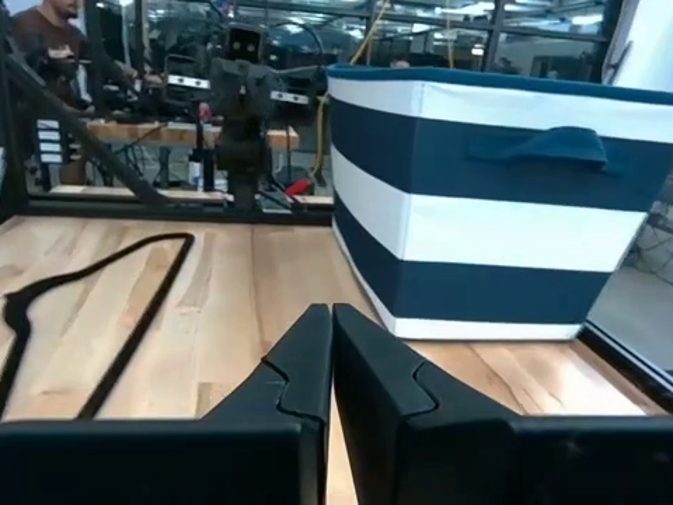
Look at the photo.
Pixel 534,54 from pixel 670,34, distance? Use centimeters. Round it. Leave out the unit. 117
Checking: how far is pixel 534,54 from my camera right now? Use centimeters. Round it. Leave out the unit. 468
Compare the depth of pixel 539,241 and pixel 354,174. Which is farther? pixel 354,174
Find which of pixel 670,34 and pixel 10,178 lies farther from the camera. pixel 670,34
Judging from the image, how far is pixel 539,241 from pixel 10,178? Use centimeters. Round it. Leave out the unit. 72
What's the range from the camera to pixel 654,326? Use centimeters. Round it. Leave out the unit. 250
distance pixel 654,326 and pixel 28,75
Use centimeters. Round it. Leave out the unit. 287
